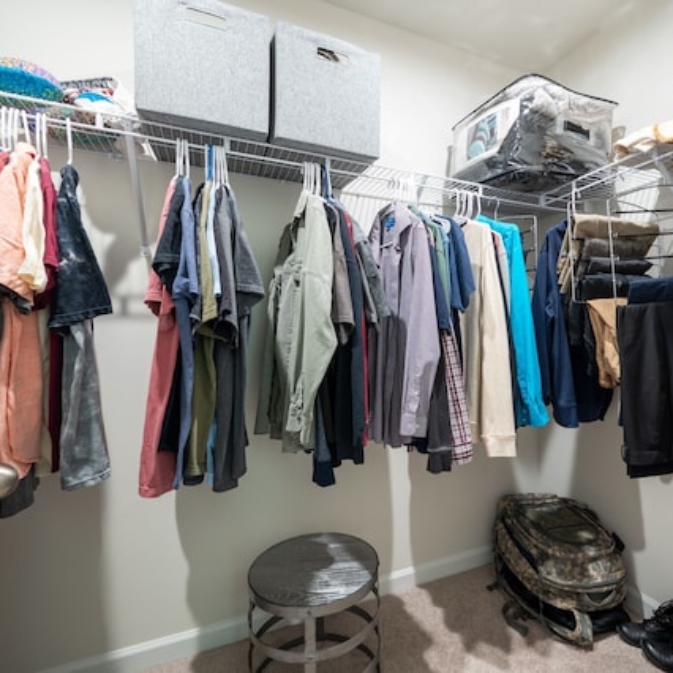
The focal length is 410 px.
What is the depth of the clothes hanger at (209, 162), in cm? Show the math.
Edge pixels: (209, 145), (209, 183)
Actual span ≈ 11.4 cm
Span in the image = 183 - 145 = 38 px
Depth = focal length * actual span / span in the image = 410 * 11.4 / 38 = 123.0 cm
